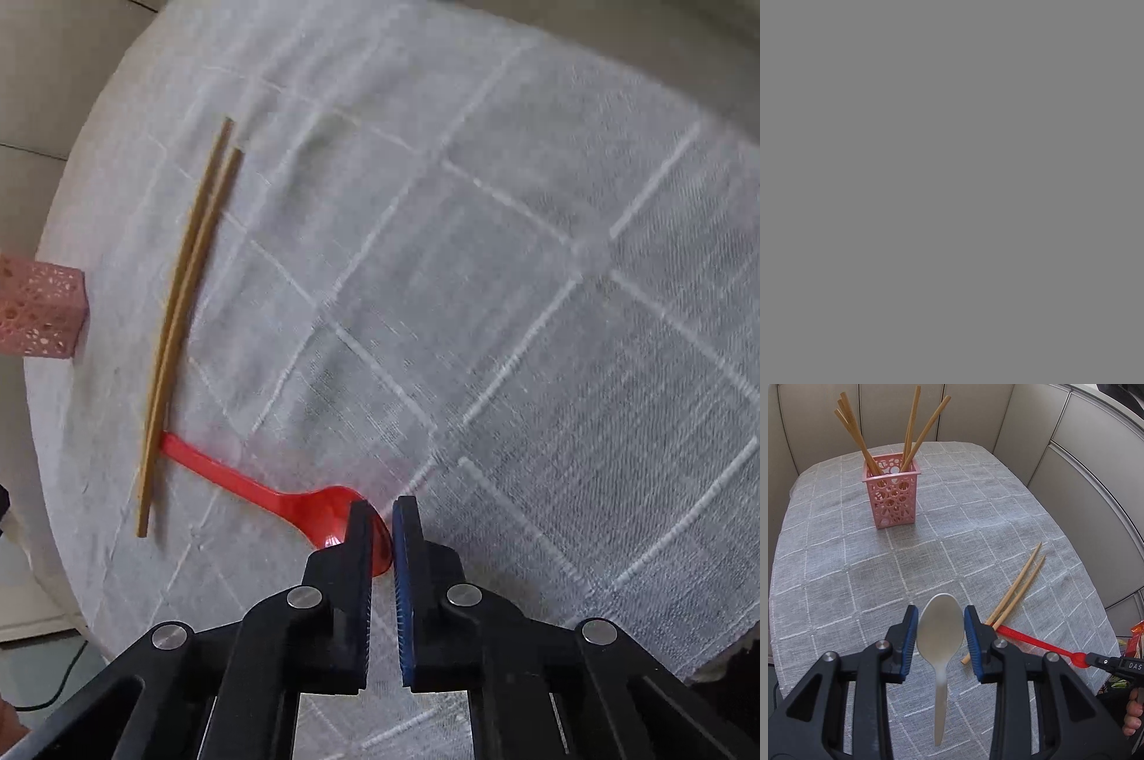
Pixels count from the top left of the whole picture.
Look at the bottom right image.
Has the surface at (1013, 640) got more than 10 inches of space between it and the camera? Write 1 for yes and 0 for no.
0
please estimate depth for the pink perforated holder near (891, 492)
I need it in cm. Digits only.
21.0
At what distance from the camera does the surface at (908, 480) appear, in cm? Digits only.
20.4
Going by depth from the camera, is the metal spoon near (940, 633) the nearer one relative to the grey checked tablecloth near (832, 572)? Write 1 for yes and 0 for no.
1
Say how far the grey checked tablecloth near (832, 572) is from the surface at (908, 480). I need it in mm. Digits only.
162
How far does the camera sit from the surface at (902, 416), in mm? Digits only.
567
